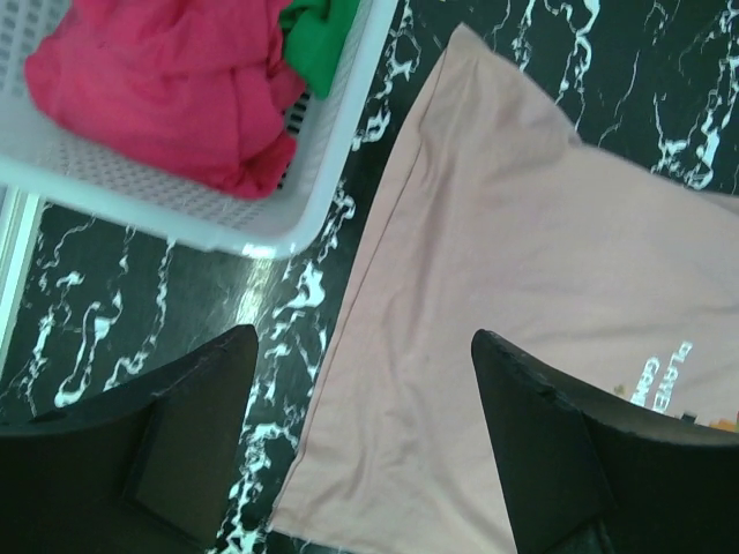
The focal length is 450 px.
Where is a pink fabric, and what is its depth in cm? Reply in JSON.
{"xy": [183, 85], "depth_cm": 28.2}
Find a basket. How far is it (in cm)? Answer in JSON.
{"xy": [73, 172], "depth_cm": 28.9}
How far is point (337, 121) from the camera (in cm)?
27.7
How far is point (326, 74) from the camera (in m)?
0.320
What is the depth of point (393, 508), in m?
0.423
